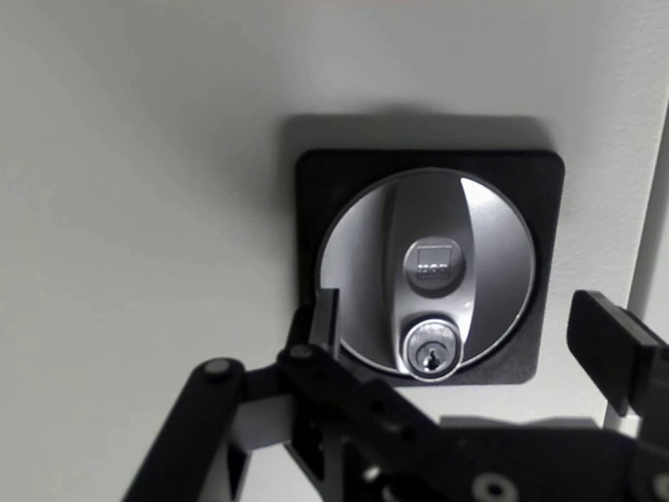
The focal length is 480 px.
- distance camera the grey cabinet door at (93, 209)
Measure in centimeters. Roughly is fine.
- It's 16cm away.
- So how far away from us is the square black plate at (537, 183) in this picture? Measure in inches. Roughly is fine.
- Depth: 6in.
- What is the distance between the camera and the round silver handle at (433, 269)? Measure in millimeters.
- I'd say 148mm.
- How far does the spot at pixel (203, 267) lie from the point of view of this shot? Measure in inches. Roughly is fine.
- That's 6in.
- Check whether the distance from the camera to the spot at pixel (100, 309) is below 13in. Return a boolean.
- true
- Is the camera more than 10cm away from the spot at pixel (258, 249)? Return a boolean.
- true
